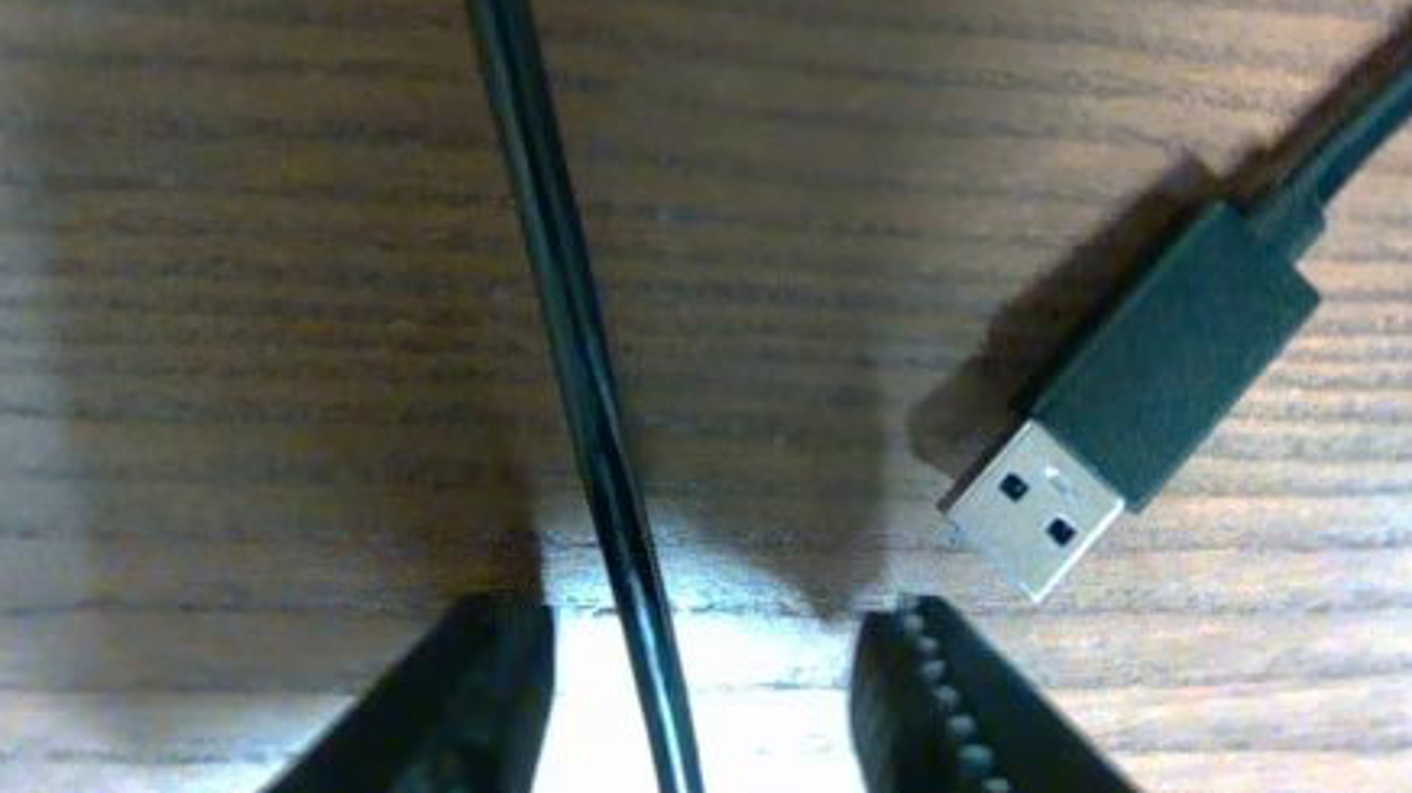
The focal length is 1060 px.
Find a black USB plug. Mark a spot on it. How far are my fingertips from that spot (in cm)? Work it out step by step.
Where the fingertips would meet: pixel (694, 658), depth ≈ 9.5 cm
Black USB plug: pixel (1173, 351), depth ≈ 9.7 cm
Forward = object depth - fingertip depth = 9.7 - 9.5 = 0.2 cm
Right of the fingertips ≈ 4.4 cm
Down from the fingertips ≈ -2.8 cm
Total distance = sqrt(forward^2 + right^2 + down^2) = sqrt(0.2^2 + 4.4^2 + (-2.8)^2) = 5.2 cm
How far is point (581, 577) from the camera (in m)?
0.10
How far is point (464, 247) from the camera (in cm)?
9.0
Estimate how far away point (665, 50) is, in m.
0.09
